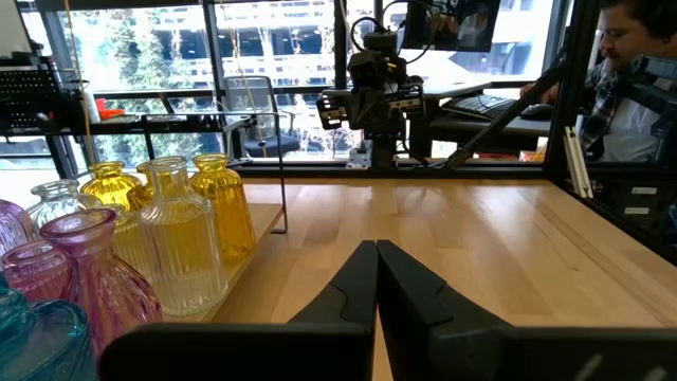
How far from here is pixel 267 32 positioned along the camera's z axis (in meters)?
2.627

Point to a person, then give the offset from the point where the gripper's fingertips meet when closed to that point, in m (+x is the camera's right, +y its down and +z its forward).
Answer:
[626, 36], offset (0.607, -0.363, 0.625)

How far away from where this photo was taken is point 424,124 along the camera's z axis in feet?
2.958

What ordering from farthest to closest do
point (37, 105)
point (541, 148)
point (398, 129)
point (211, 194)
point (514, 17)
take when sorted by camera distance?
point (514, 17), point (37, 105), point (541, 148), point (398, 129), point (211, 194)

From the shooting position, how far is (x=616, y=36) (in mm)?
744

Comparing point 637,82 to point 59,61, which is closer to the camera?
point 637,82

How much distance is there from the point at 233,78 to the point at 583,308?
284.5 cm

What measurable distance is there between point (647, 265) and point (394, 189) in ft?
1.250

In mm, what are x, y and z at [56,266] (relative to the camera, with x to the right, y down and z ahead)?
(-177, 44, 211)

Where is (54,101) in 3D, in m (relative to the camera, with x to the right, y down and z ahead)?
(-1.554, -0.511, 1.836)

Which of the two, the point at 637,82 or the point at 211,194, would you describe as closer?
the point at 211,194

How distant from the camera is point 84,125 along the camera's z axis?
6.253 feet

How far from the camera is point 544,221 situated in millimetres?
521

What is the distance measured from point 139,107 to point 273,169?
89.08 inches

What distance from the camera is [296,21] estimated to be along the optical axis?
8.541 feet

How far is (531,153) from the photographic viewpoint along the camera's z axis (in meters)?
0.812

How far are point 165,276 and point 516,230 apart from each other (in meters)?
0.455

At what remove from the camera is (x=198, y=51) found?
2643 mm
